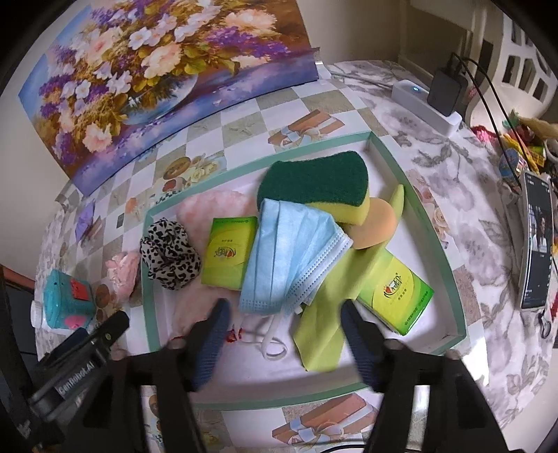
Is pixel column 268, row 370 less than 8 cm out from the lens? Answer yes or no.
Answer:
no
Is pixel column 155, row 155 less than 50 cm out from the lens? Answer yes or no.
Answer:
yes
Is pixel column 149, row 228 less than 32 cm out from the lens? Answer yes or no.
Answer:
yes
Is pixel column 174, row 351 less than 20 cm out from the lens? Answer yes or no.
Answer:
yes
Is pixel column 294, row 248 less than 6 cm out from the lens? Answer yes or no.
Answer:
no
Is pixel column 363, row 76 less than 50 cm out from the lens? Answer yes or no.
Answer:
yes
